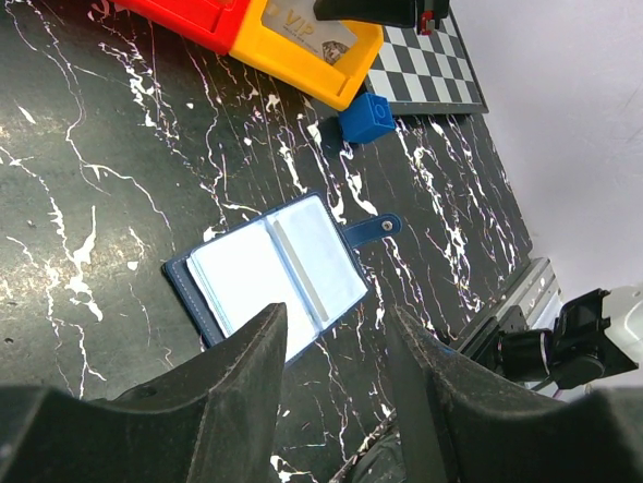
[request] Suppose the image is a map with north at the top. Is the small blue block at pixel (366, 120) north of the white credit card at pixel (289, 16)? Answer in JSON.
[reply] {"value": "no"}
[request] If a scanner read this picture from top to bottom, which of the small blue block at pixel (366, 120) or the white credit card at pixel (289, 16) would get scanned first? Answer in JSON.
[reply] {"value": "the white credit card"}
